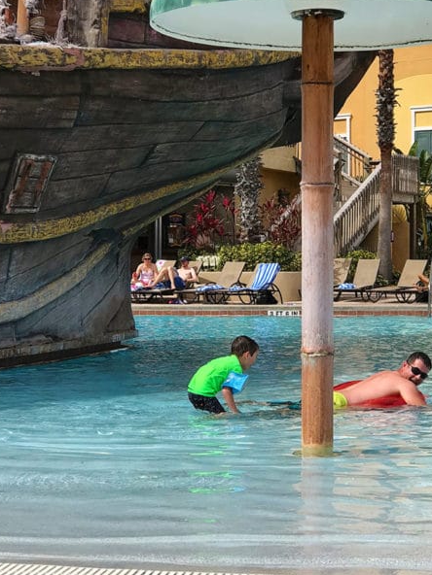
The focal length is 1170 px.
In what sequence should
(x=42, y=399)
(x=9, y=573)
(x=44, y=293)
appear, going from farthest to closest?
(x=44, y=293), (x=42, y=399), (x=9, y=573)

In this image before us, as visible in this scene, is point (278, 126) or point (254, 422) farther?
point (278, 126)

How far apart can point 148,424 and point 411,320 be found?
11.4 m

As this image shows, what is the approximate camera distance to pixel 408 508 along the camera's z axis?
5424mm

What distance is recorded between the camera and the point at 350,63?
1319 centimetres

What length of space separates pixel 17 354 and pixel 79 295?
1311mm

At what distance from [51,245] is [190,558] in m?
7.81

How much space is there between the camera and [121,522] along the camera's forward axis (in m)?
5.19

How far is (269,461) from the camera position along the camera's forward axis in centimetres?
679

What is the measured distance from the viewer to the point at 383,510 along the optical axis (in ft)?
17.7

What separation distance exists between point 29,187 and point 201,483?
216 inches

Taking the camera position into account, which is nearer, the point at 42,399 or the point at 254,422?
the point at 254,422

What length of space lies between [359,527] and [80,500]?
1459mm

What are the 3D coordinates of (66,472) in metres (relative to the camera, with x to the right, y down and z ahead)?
(-0.84, 1.04, 6.60)

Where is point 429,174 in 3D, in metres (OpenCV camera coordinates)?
(6.01, -3.19, 32.68)

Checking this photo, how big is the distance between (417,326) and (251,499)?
41.8ft

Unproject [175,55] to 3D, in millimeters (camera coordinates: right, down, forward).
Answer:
(-380, -2185, 10930)

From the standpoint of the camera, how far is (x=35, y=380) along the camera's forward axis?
1139 cm

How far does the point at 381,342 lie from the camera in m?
15.7

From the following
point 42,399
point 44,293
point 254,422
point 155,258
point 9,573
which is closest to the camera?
point 9,573

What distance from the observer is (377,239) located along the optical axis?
101ft

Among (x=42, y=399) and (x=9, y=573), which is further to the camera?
(x=42, y=399)

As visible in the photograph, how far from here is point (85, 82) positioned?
10.5 metres
